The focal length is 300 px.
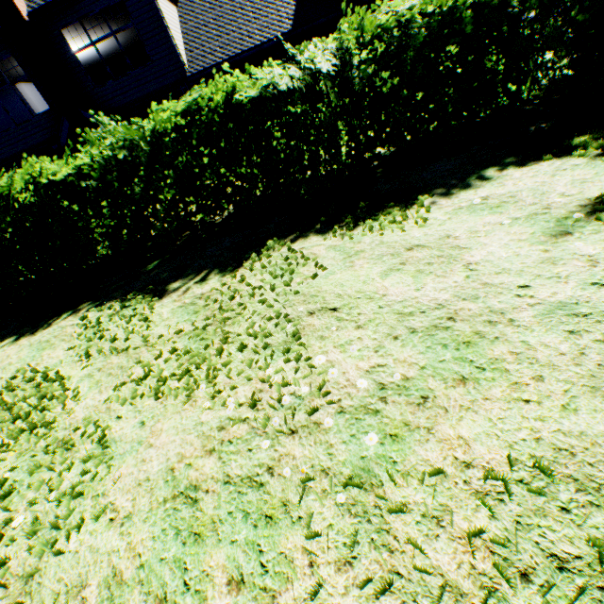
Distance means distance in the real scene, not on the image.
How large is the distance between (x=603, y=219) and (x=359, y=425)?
2.83 metres

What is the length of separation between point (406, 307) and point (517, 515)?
63.3 inches

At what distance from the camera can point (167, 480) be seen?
85.9 inches

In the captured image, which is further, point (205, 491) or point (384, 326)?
point (384, 326)

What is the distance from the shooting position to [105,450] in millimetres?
2814

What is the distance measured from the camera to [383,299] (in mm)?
2908

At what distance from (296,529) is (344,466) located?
1.42 feet

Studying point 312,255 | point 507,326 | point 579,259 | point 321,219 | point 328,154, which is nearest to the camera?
point 507,326

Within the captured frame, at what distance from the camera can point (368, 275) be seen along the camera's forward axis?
3.31 metres

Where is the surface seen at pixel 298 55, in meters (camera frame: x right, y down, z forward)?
(-0.05, -3.97, 4.86)

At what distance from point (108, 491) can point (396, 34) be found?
684 cm

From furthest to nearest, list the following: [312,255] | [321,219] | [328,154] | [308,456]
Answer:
[328,154] > [321,219] > [312,255] > [308,456]

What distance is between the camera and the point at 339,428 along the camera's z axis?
6.83 feet

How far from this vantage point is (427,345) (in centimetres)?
233

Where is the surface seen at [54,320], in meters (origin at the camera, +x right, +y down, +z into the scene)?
(-4.47, 0.33, 5.45)

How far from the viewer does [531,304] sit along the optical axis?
2.29 m

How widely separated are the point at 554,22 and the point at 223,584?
7898 millimetres

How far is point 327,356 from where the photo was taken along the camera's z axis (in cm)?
258

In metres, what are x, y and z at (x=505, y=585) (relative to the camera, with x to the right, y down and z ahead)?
(0.88, 1.23, 1.31)

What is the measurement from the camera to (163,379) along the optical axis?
10.7 feet

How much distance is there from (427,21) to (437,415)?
19.6ft

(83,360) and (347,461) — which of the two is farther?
(83,360)

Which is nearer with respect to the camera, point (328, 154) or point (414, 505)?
point (414, 505)
